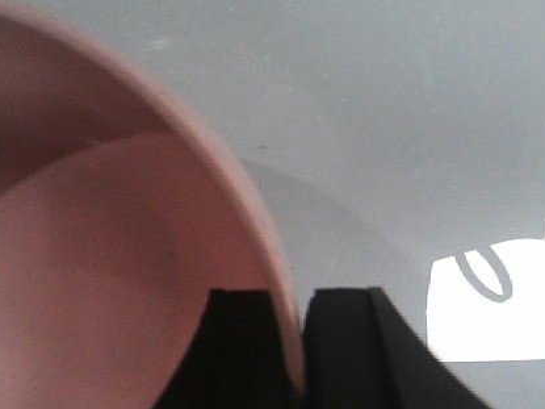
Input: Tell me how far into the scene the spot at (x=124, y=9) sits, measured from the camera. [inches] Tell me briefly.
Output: The spot at (x=124, y=9) lies at roughly 7.6 inches from the camera.
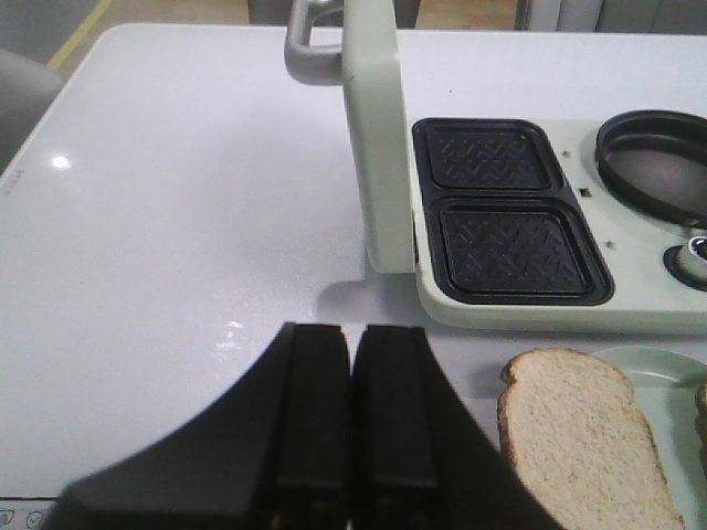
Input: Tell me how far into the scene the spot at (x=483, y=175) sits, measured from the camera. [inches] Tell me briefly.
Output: The spot at (x=483, y=175) lies at roughly 20.4 inches from the camera.
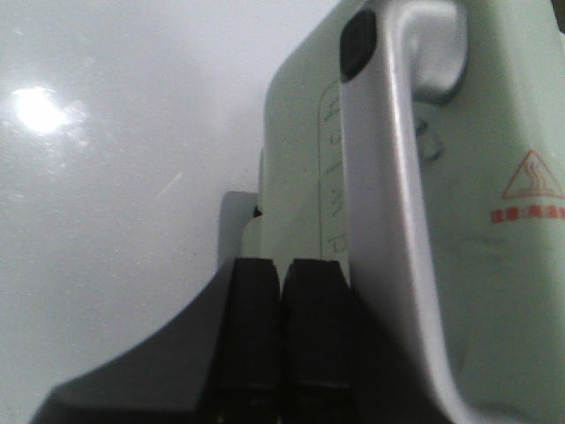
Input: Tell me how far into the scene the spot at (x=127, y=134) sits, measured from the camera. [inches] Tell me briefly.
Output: The spot at (x=127, y=134) lies at roughly 12.9 inches from the camera.
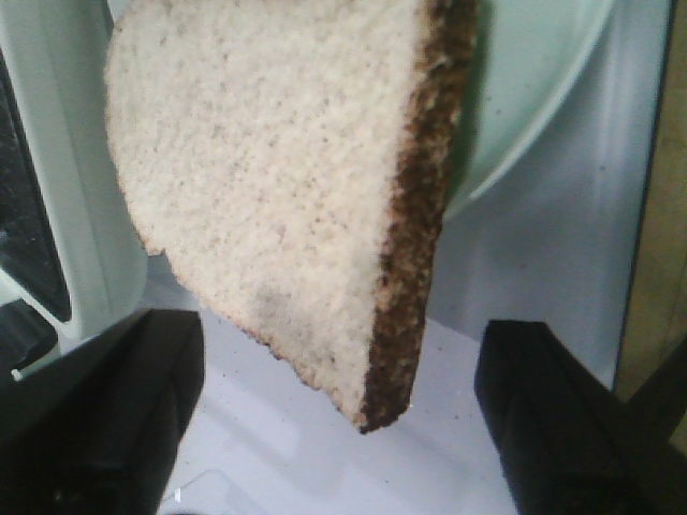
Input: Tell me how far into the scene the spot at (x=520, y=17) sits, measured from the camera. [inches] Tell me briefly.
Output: The spot at (x=520, y=17) lies at roughly 4.5 inches from the camera.
